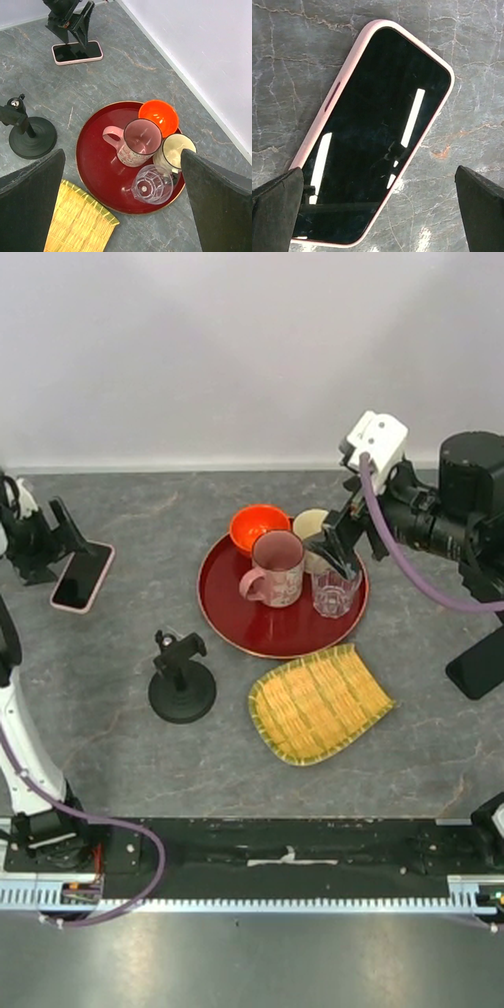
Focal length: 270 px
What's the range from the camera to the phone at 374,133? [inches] 6.8
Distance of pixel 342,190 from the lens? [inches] 7.0
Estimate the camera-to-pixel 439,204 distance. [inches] 9.7
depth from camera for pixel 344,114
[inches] 6.2
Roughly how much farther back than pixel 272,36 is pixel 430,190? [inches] 3.8
